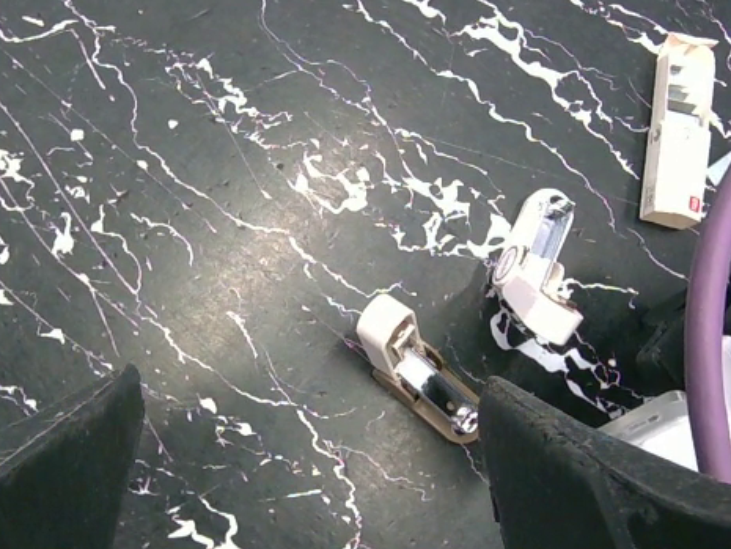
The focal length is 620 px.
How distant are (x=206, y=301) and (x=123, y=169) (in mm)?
81

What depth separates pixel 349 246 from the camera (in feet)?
1.086

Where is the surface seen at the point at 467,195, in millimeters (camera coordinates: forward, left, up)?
(350, -56, 43)

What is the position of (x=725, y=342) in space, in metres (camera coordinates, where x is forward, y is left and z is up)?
(0.231, -0.129, -0.025)

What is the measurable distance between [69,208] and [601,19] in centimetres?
32.2

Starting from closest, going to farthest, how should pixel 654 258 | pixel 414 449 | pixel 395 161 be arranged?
pixel 414 449
pixel 395 161
pixel 654 258

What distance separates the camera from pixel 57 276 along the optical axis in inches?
11.65

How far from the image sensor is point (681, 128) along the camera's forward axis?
36.6 centimetres

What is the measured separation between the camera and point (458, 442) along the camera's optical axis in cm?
32.7

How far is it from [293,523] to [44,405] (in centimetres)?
13.6

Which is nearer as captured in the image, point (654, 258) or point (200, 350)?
point (200, 350)

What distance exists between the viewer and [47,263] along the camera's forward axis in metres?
0.296

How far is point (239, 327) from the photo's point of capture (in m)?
0.312

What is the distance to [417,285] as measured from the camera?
33.6 centimetres

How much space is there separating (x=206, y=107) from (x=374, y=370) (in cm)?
16.4

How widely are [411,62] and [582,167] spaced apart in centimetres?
11.5

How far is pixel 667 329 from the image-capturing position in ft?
0.864

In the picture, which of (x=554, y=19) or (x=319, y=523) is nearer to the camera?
(x=319, y=523)

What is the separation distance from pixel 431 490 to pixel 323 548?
0.064 metres

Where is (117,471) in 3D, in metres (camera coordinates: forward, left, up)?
(0.126, 0.053, -0.042)

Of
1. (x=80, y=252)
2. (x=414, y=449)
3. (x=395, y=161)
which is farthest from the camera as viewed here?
(x=395, y=161)

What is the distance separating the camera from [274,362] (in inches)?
12.33

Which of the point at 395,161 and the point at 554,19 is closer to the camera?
the point at 395,161
